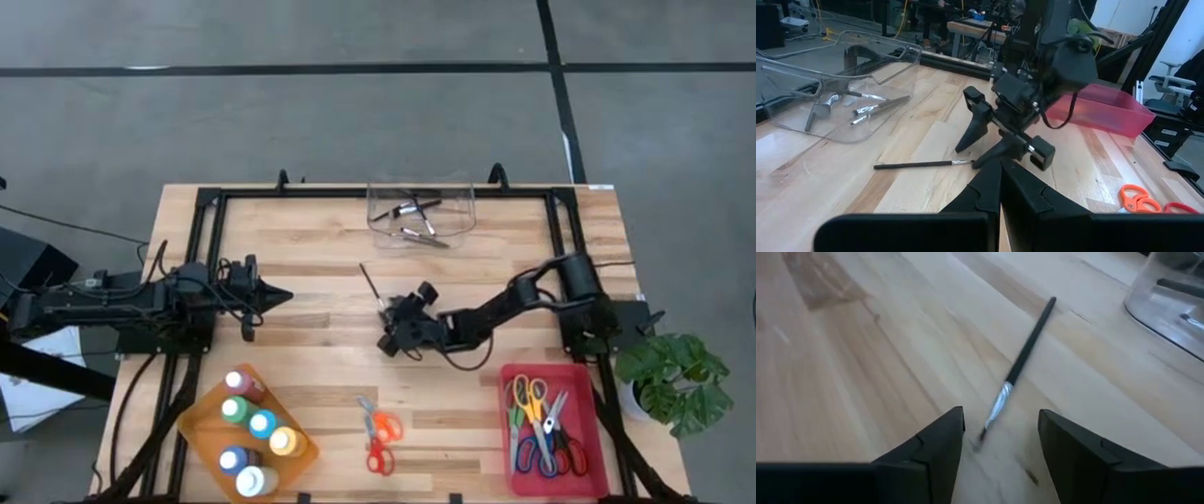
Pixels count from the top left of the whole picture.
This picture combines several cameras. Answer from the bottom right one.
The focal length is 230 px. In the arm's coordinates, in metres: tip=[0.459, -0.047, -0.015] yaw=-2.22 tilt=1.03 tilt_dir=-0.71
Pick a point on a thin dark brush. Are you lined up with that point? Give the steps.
Thin dark brush: at (1020, 367)
Spot straight below the gripper: (999, 424)
Offset right in the picture ≈ 0.015 m
Offset up in the picture ≈ 0.038 m
Picture right, in the arm's axes = (cos(yaw), sin(yaw)) = (cos(-2.22), sin(-2.22)) = (-0.605, -0.797)
Picture up, in the arm's axes = (-sin(yaw), cos(yaw)) = (0.797, -0.605)
Move = offset right × picture right + offset up × picture up = 0.015 × (-0.605, -0.797) + 0.038 × (0.797, -0.605) = (0.021, -0.035) m
Target = tip + move = (0.459, -0.047) + (0.021, -0.035) = (0.480, -0.082) m
Distance to move = √(0.021² + (-0.035)²) = 0.041 m
Lined up (within 0.02 m)? 0.041 ≥ 0.02, so no
